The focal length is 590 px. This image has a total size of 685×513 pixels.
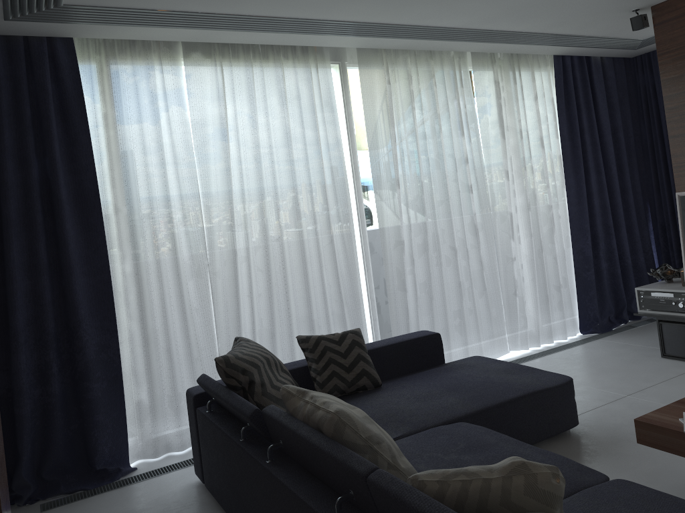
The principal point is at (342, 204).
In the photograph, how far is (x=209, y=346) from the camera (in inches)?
149

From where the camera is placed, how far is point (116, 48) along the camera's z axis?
3.67 m

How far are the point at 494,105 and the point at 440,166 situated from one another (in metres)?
0.82

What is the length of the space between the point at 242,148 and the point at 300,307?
1171mm

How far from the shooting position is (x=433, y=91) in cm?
469

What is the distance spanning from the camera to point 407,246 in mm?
4520

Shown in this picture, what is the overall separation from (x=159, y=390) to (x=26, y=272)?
1057 millimetres

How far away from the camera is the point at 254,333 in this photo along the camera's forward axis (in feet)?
12.8

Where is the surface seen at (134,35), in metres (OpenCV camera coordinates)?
(-1.24, -1.01, 3.53)

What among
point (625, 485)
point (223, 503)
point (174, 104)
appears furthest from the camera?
point (174, 104)

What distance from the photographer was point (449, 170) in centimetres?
479

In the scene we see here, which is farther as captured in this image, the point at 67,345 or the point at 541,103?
the point at 541,103

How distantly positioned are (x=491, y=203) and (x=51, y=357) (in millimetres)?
3409

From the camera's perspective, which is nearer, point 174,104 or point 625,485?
point 625,485

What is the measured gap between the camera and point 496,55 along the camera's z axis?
5120 mm

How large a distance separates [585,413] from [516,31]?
272cm

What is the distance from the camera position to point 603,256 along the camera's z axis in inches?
217

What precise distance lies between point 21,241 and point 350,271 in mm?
2128

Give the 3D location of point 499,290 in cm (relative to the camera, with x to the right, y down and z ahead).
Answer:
(130, 72, 490)

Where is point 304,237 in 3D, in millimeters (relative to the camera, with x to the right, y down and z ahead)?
(-269, 235, 4126)

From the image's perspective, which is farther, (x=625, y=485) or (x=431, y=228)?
(x=431, y=228)

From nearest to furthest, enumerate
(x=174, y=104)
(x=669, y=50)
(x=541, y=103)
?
1. (x=174, y=104)
2. (x=669, y=50)
3. (x=541, y=103)

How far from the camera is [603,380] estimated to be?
4.03 metres
